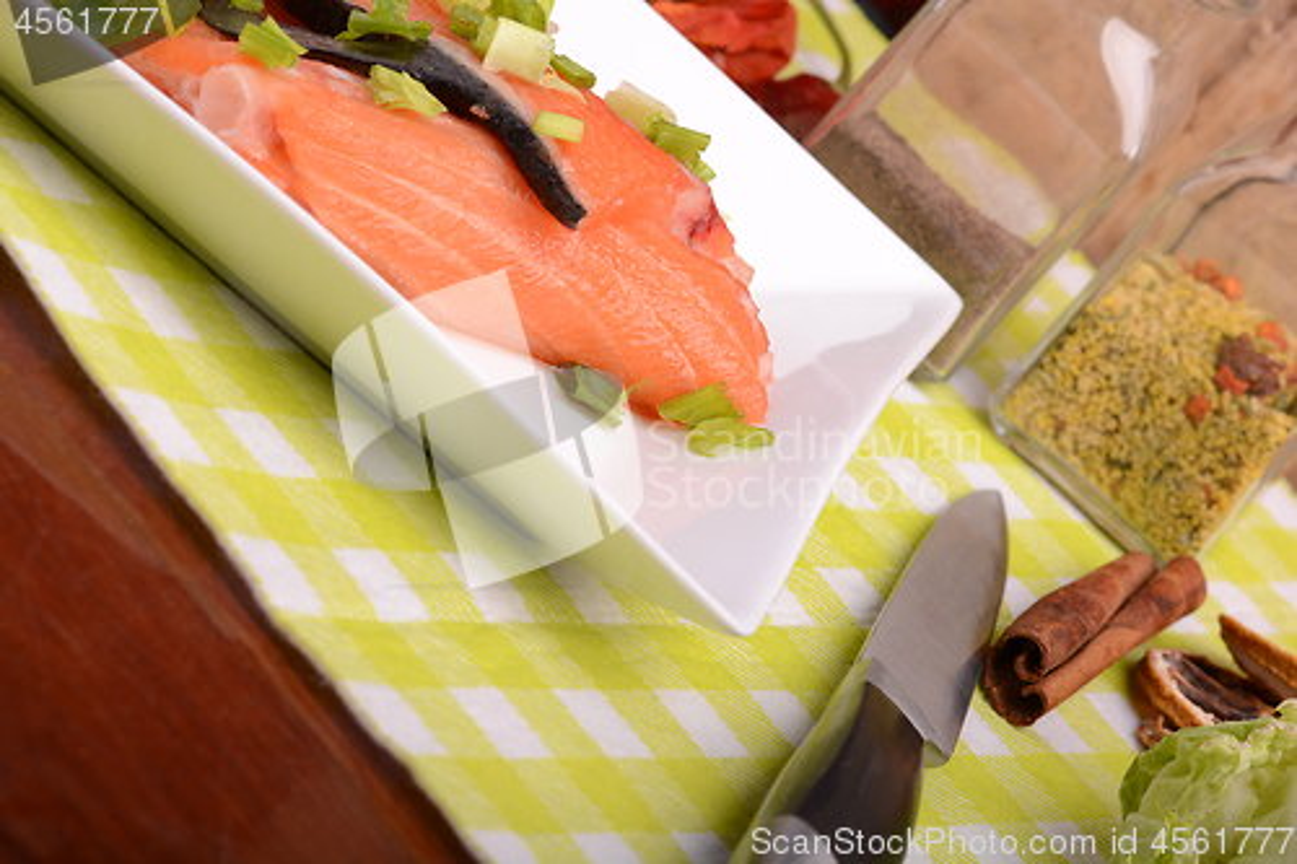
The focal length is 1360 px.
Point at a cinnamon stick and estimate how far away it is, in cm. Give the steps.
Position in the image: (1098, 647)
Edges: (989, 696), (1197, 564)
Apparent size = sqrt((1197 - 989)^2 + (696 - 564)^2) = 246 px
Real size: about 6.7 cm
Depth = focal length * real size / apparent size = 1360 * 6.7 / 246 = 37.0 cm
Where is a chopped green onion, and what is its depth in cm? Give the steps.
Position in the image: (699, 406)
Edges: (657, 411), (732, 403)
Apparent size = sqrt((732 - 657)^2 + (411 - 403)^2) = 75 px
Real size: about 1.8 cm
Depth = focal length * real size / apparent size = 1360 * 1.8 / 75 = 32.6 cm
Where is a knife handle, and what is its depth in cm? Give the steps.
Position in the image: (844, 787)
Edges: (784, 862), (901, 712)
Apparent size = sqrt((901 - 784)^2 + (862 - 712)^2) = 190 px
Real size: about 3.9 cm
Depth = focal length * real size / apparent size = 1360 * 3.9 / 190 = 27.9 cm
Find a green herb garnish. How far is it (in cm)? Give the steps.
Position in the image: (727, 437)
Edges: (688, 439), (774, 434)
Apparent size = sqrt((774 - 688)^2 + (439 - 434)^2) = 86 px
Real size: about 2.0 cm
Depth = focal length * real size / apparent size = 1360 * 2.0 / 86 = 31.6 cm
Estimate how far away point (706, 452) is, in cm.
31.8
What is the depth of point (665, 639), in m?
0.32
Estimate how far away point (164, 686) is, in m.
0.24
